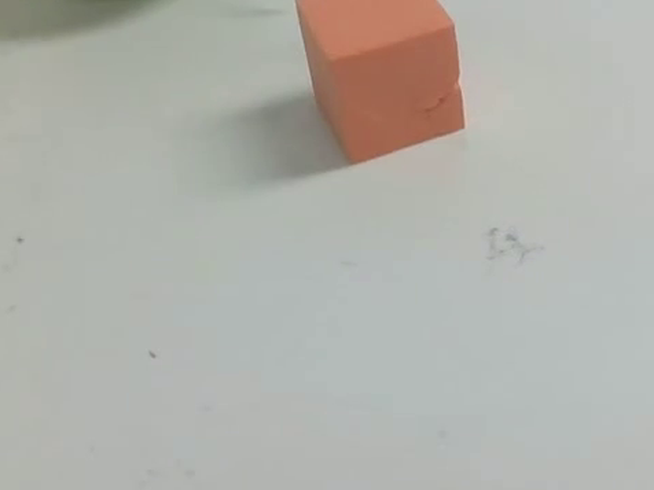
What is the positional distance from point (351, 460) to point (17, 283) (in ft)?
0.357

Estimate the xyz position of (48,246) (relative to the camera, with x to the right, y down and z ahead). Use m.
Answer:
(-0.073, 0.000, 0.337)

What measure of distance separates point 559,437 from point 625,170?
0.088 meters

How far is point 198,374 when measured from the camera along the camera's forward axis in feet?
0.973

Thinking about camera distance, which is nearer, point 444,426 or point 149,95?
point 444,426

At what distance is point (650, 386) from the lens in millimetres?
272

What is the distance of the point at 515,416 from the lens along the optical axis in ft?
0.894

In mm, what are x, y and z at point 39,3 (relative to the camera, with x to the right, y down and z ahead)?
(-95, -81, 425)

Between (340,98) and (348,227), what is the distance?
0.034 meters

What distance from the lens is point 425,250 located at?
314 mm

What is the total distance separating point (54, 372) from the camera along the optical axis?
0.999ft

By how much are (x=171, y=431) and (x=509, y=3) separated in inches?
7.17

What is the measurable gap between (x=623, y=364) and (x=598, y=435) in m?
0.021

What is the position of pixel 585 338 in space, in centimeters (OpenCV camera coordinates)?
(6.0, 2.2, 28.5)

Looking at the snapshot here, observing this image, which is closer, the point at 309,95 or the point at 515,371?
the point at 515,371

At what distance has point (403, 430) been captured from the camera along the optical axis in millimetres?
275

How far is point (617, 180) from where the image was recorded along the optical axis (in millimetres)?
321

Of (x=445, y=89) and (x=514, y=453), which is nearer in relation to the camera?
(x=514, y=453)

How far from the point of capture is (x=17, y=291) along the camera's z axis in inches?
12.86

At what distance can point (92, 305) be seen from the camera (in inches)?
12.56

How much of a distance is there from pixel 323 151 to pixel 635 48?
0.098 meters
